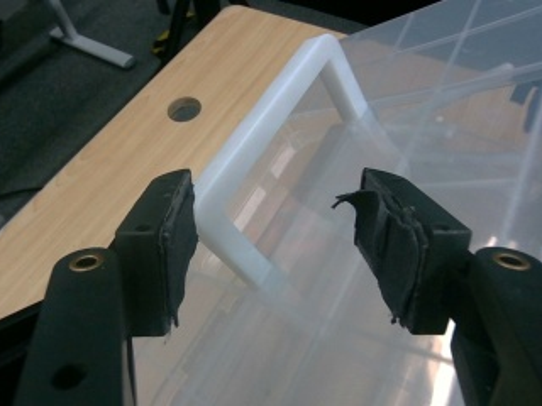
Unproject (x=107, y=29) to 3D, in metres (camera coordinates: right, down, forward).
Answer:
(-0.776, -0.824, 1.695)

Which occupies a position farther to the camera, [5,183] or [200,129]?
[5,183]

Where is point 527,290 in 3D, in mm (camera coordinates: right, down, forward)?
(44, 15, 66)

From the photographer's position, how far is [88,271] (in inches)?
2.66

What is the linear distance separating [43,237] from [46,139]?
1150 mm

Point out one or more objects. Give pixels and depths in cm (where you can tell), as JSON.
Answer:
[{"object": "handle", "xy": [265, 127]}, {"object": "tabletop", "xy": [61, 212], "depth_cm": 44.3}]

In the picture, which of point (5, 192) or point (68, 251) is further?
point (5, 192)

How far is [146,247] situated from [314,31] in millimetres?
604

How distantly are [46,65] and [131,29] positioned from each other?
0.414 meters

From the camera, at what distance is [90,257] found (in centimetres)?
7.2

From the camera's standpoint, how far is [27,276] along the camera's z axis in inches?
15.80

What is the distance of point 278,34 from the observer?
0.598 m

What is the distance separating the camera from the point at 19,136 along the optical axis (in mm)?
1382

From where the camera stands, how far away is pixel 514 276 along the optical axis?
6.9 cm

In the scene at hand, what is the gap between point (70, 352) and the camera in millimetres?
51

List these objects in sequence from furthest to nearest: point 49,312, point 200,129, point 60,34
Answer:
point 60,34 → point 200,129 → point 49,312

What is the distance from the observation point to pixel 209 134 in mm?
496

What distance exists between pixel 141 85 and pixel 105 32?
443 mm
